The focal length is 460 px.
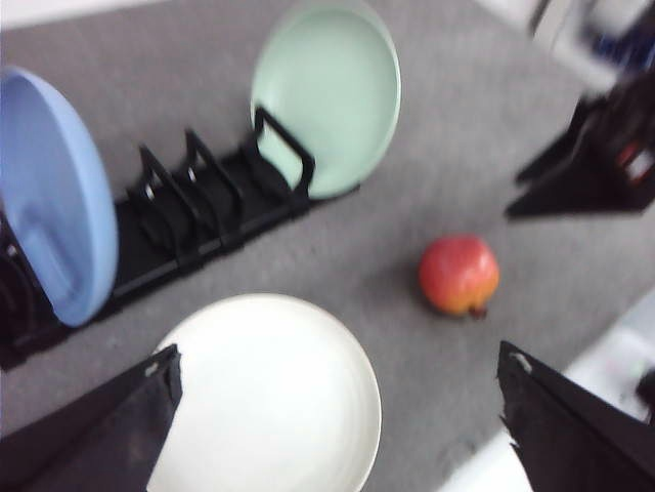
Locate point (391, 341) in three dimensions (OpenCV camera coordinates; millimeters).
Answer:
(52, 99, 476)

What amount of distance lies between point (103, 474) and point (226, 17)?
0.81 meters

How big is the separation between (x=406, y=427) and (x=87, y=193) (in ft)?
1.07

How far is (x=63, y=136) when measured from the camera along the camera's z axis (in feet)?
1.00

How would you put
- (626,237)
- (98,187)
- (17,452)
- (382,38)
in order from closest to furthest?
(17,452), (98,187), (382,38), (626,237)

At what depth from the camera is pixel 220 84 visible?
0.67 meters

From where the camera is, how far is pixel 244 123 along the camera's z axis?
2.065 feet

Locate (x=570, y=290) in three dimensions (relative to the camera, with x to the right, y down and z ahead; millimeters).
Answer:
(271, 54, 552)

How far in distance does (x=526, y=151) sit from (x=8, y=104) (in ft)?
2.08

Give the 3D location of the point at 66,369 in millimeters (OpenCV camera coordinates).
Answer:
(-239, 108, 407)

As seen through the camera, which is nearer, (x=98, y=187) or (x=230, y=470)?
(x=98, y=187)

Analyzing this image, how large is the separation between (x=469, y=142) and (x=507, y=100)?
0.14 m

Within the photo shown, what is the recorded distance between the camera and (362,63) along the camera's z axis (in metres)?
0.51

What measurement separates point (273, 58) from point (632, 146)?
40.5 centimetres

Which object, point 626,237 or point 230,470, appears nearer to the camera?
point 230,470

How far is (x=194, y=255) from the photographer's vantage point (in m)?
0.47

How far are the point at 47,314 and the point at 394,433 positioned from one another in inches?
12.50

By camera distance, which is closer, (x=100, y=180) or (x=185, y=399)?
(x=100, y=180)

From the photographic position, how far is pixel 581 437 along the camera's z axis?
88mm

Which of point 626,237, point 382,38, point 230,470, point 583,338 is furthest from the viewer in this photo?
point 626,237

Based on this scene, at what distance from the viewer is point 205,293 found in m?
0.47

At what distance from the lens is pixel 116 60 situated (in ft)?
2.15

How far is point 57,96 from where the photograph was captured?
0.32 metres
